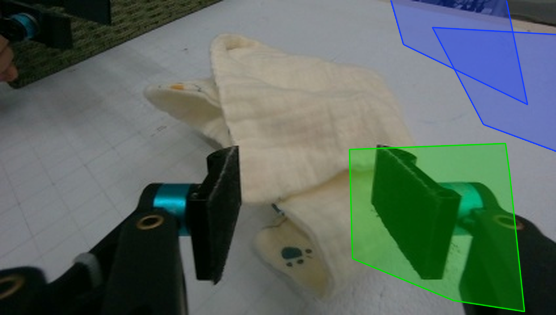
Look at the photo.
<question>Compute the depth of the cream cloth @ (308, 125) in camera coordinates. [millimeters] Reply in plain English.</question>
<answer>Looks like 162 mm.</answer>
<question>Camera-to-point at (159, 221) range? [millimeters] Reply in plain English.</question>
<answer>Close to 68 mm.</answer>
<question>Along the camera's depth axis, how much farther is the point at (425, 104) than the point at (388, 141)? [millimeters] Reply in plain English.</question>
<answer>Estimated 75 mm.</answer>
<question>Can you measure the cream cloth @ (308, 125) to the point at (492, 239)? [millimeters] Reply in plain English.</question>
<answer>Straight line: 112 mm.</answer>
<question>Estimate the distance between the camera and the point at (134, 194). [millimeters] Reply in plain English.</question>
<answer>Depth: 198 mm.</answer>
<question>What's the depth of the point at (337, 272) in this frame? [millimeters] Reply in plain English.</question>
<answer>The depth is 125 mm.</answer>
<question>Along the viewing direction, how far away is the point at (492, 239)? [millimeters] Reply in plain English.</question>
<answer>59 mm.</answer>
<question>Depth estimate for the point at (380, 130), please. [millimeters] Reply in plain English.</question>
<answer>I'd say 162 mm.</answer>
